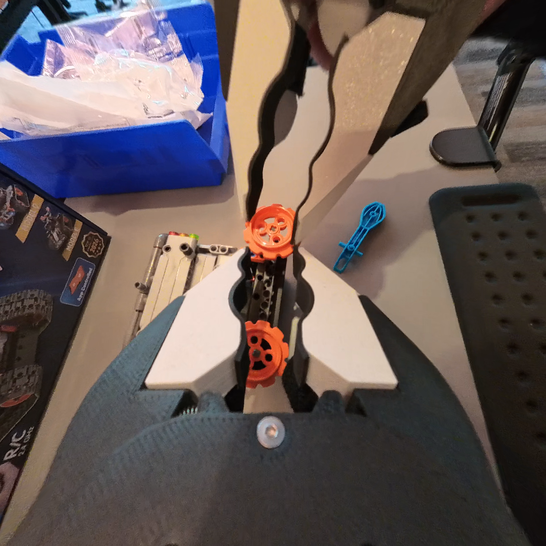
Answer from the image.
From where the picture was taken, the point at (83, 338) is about 26 centimeters away.
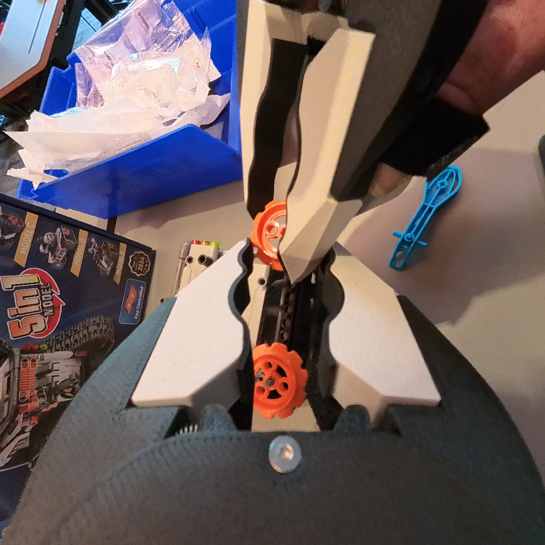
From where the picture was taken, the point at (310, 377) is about 19 centimeters away.
